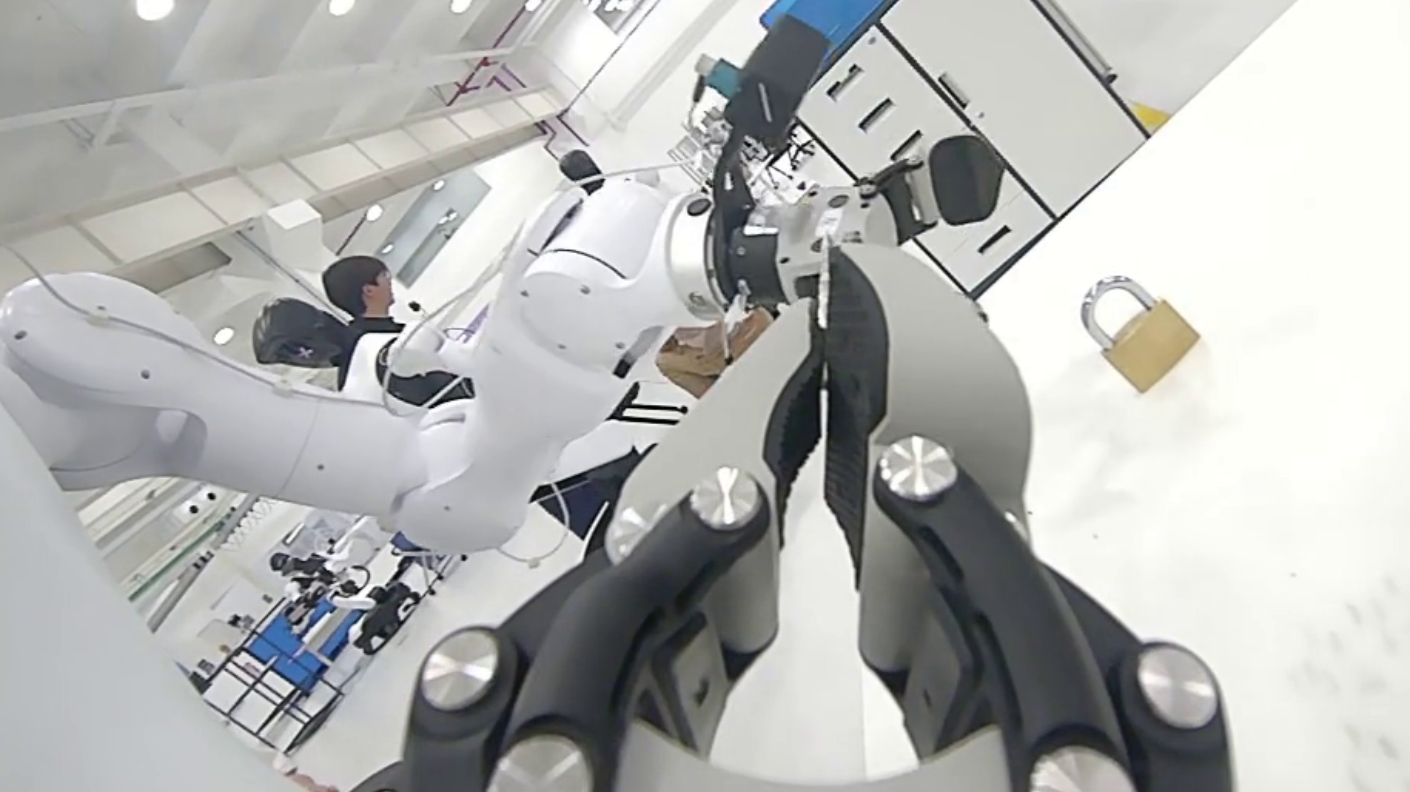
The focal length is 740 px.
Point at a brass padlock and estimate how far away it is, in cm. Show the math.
Location: (1153, 341)
Endpoints: (1105, 355), (1159, 301)
Size in the image = sqrt((1159 - 1105)^2 + (355 - 301)^2) = 76 px
Actual size: about 4.1 cm
Depth = focal length * actual size / size in the image = 740 * 4.1 / 76 = 39.9 cm
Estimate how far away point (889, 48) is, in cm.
227.1
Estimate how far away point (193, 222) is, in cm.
450.0
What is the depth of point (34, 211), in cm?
368.5
